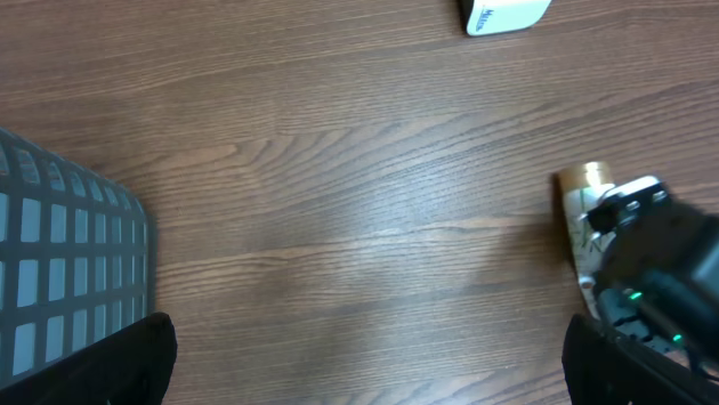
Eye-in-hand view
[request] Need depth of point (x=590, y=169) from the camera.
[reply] 374 millimeters
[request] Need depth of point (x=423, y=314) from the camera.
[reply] 391 millimeters
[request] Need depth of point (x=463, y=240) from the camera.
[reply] 402 millimeters
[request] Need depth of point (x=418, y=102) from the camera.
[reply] 422 millimeters
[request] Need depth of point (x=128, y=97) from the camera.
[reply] 417 millimeters
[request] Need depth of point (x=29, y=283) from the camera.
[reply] 208 millimeters
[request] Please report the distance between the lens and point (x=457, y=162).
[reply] 413 millimeters
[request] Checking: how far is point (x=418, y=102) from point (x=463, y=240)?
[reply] 163 millimeters
